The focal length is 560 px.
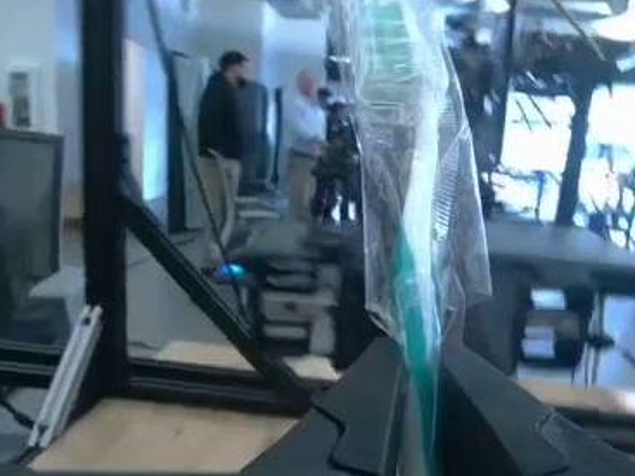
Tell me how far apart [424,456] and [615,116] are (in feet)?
9.748

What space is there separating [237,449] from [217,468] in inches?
1.44

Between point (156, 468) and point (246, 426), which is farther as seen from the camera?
point (246, 426)

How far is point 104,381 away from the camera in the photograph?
2.090 feet

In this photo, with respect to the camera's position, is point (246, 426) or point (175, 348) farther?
point (175, 348)

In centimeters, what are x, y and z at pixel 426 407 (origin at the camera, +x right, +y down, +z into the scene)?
(1.9, 3.0, 9.7)

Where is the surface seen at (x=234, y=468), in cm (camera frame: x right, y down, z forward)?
(-7.6, 21.5, 52.4)

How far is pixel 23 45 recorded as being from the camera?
2.953 metres

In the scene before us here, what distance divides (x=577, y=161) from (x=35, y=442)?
1.304 metres

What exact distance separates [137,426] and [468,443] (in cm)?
57.6

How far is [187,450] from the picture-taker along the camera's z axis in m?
0.550

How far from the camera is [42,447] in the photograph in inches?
21.31

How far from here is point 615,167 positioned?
265.1 centimetres

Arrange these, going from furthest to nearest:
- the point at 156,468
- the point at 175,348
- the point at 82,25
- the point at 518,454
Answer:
1. the point at 175,348
2. the point at 82,25
3. the point at 156,468
4. the point at 518,454

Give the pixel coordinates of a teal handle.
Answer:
(417, 331)

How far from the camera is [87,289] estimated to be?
614 millimetres

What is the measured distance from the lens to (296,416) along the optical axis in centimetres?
62.0

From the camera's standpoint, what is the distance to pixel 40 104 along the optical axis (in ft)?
9.850
